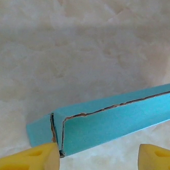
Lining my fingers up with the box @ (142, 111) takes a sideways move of 32 millimetres to the right.
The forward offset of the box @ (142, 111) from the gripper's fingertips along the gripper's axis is 54 millimetres.
